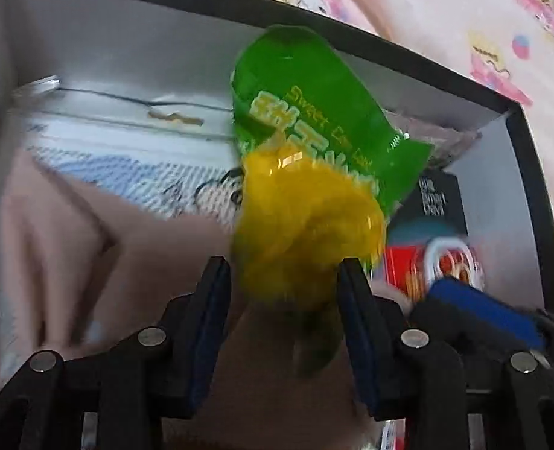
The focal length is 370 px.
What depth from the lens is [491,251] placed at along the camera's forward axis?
0.832 ft

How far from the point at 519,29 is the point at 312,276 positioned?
44.8 centimetres

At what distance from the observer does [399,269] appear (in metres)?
0.214

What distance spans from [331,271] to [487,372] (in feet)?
0.224

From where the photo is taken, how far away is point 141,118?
0.550ft

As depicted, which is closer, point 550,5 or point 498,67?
point 498,67

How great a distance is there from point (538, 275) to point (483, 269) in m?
0.049

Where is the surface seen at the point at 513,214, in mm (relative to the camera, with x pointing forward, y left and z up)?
(236, -175, 2)

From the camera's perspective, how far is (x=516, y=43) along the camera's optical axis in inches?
13.34

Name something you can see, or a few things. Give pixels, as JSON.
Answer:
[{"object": "green-and-yellow snack packet", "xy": [313, 167]}, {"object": "beige cloth", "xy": [53, 239]}]

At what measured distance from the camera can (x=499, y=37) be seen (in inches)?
13.08

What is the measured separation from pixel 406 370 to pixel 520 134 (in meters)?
0.234

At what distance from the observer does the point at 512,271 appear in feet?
0.774

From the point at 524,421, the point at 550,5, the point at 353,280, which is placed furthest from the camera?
the point at 550,5

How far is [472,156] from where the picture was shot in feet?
0.873

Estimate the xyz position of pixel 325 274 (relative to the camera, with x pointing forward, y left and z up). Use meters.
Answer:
(0.129, -0.017, -0.018)

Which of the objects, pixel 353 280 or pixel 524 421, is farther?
pixel 353 280

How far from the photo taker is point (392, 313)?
94mm
